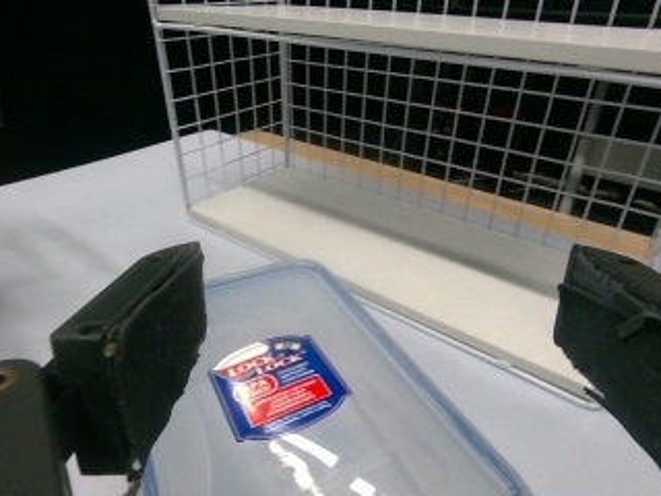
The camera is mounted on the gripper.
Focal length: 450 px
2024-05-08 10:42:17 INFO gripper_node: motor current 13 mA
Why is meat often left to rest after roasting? Resting lets the juices settle back into the meat so it stays moist when cut.
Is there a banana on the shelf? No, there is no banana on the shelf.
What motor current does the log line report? The log line reports a motor current of 13 mA.
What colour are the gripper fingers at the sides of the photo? Black
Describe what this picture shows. Two dark gripper fingers frame a clear plastic lid or container with a brand label, next to a white wire-mesh shelf on a pale table.
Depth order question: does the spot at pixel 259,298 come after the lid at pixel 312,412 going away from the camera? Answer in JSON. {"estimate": true}
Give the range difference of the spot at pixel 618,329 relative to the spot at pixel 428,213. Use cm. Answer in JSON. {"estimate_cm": -39.2}
